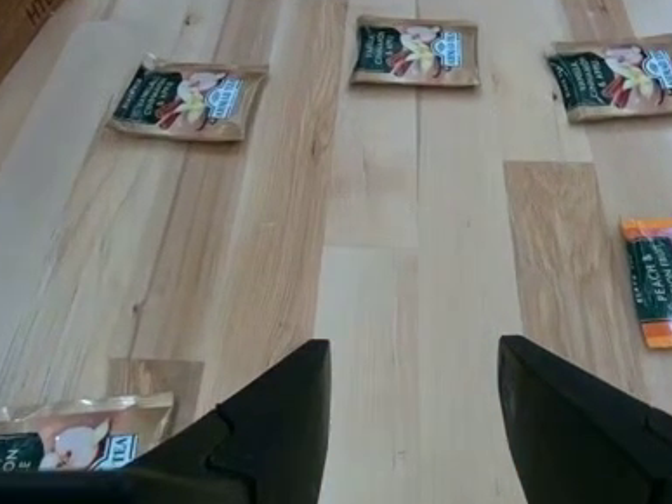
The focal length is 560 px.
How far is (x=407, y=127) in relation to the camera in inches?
11.89

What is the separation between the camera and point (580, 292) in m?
0.24

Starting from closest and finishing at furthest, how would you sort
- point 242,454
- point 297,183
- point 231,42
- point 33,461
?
1. point 242,454
2. point 33,461
3. point 297,183
4. point 231,42

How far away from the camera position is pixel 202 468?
60 mm

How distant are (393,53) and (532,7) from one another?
0.10 m

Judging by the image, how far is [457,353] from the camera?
0.23 metres

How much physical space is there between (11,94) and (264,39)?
15.1cm

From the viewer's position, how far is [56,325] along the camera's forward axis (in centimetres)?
24.7

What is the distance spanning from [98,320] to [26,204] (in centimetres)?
8.5

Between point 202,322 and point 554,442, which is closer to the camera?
point 554,442

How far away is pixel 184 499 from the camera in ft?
0.14

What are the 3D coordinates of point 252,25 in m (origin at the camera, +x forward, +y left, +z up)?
(0.362, 0.052, 0.143)

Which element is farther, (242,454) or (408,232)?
(408,232)

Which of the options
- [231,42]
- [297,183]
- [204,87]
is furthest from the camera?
[231,42]

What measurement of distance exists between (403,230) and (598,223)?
0.09 meters

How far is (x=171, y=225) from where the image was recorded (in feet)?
0.90

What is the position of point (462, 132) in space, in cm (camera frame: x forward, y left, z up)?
(29.7, -6.8, 6.3)

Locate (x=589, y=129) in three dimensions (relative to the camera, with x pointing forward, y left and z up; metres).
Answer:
(0.293, -0.135, 0.065)

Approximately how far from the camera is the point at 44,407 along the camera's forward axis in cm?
22.6

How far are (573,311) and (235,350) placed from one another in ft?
0.47

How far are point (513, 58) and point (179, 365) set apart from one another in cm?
25.2

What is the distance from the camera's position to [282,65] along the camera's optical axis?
1.109 ft

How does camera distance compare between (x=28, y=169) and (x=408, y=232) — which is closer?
(x=408, y=232)
